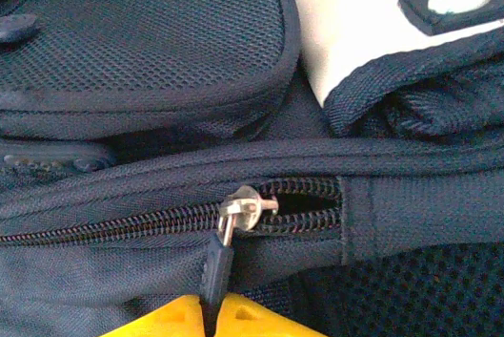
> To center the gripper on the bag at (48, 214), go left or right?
Left
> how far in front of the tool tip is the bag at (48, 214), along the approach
1.5 centimeters
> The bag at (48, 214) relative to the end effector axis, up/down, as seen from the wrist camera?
Up: 2.1 centimeters
